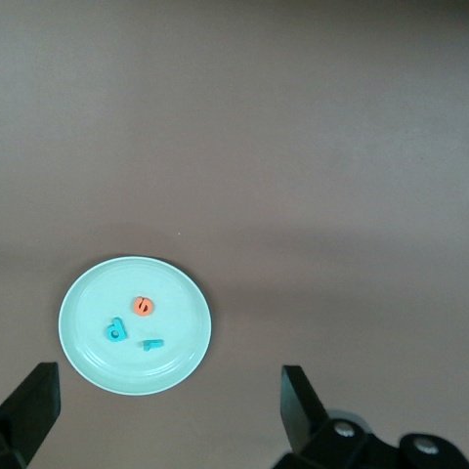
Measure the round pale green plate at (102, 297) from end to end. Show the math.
True span ≈ 19.8 cm
Edge pixels: (59, 326), (210, 326)
Span in the image = 210 − 59 = 151 px
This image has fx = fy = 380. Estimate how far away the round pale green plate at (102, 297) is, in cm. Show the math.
Distance from the camera = focal length × true span / span in the image = 380 × 19.8 / 151 = 49.8 cm
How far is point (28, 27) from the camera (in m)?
0.431
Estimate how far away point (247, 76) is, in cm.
45.4
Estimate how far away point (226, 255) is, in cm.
50.2
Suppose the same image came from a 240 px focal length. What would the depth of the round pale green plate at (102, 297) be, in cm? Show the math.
Distance from the camera = focal length × true span / span in the image = 240 × 19.8 / 151 = 31.5 cm
